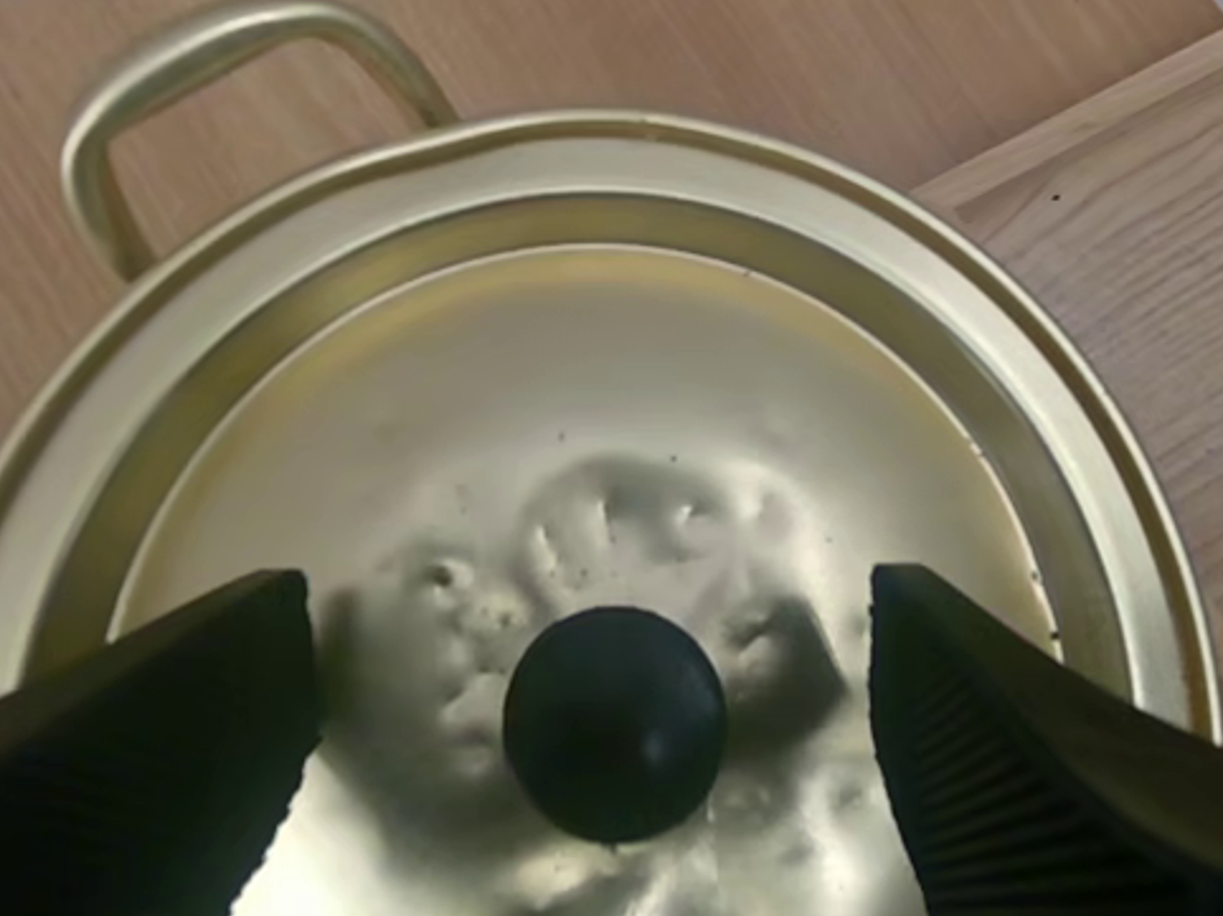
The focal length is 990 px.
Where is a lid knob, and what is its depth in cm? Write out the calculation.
Location: (615, 719)
Edge pixels: (615, 607), (615, 843)
Apparent size = 843 − 607 = 236 px
Actual size ≈ 2.7 cm
Distance = focal length × actual size / apparent size = 990 × 2.7 / 236 = 11.3 cm
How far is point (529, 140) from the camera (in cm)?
14.8
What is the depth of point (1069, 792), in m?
0.066
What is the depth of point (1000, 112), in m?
0.249
